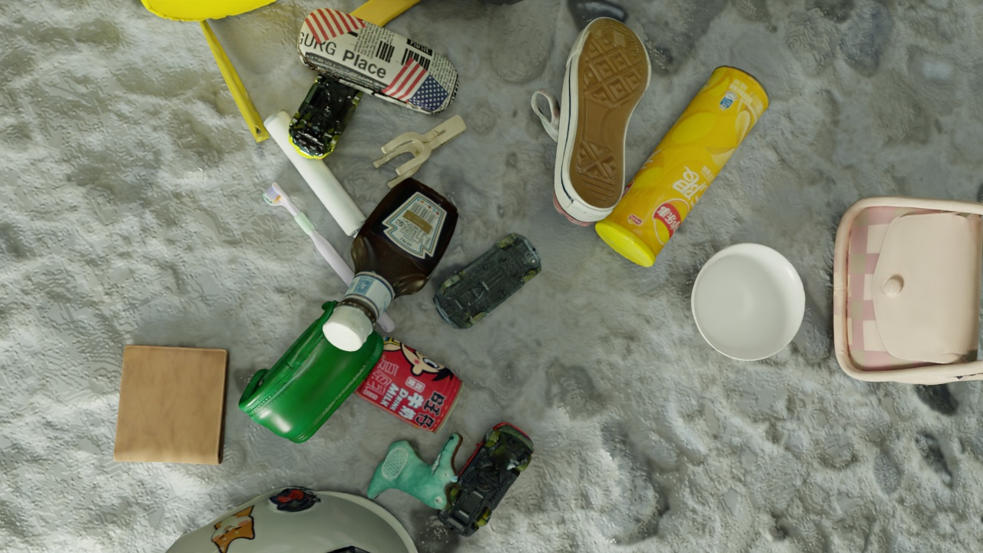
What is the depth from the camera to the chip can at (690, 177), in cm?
72.8
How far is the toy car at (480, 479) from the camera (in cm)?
71.2
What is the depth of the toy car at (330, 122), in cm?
70.1
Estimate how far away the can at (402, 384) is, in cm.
69.5
